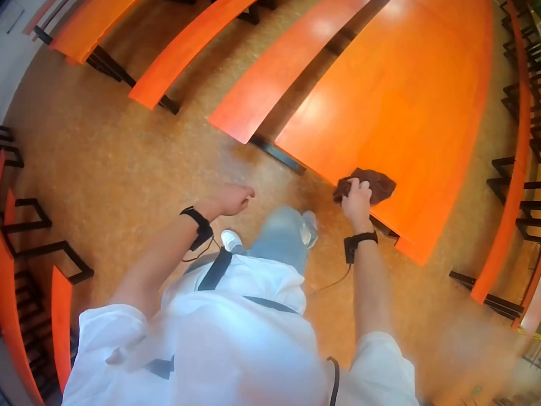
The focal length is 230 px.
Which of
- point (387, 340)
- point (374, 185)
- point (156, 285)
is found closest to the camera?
point (387, 340)

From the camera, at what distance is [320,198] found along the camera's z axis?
140.5cm

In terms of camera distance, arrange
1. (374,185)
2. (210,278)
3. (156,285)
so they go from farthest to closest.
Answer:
(374,185) > (210,278) > (156,285)

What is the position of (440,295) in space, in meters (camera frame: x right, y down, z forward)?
(1.311, 0.722, 1.338)

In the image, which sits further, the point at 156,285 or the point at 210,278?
the point at 210,278

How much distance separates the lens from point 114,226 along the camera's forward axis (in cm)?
142.4

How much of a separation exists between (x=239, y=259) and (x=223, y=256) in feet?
0.125

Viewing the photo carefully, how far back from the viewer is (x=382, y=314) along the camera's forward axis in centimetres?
36.1

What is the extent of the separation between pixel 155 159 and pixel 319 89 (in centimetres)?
123.5

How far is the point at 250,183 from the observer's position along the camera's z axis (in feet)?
4.898

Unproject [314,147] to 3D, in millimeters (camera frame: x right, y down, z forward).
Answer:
(130, -169, 675)

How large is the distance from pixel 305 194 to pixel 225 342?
125.7 cm

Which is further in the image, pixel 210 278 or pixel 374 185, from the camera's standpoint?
pixel 374 185

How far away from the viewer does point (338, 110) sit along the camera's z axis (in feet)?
2.194

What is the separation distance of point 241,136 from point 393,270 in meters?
1.291

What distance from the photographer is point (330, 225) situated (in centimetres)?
140.4

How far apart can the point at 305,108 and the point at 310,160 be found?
0.564 feet

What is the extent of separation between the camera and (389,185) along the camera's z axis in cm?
66.9

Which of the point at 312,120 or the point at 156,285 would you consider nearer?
the point at 156,285

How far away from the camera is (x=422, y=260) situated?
1001 millimetres

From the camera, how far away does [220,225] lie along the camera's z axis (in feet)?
4.827

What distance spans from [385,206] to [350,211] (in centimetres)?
18.8

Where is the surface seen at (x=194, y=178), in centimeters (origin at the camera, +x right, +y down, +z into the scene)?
(-50.7, -16.5, 148.5)
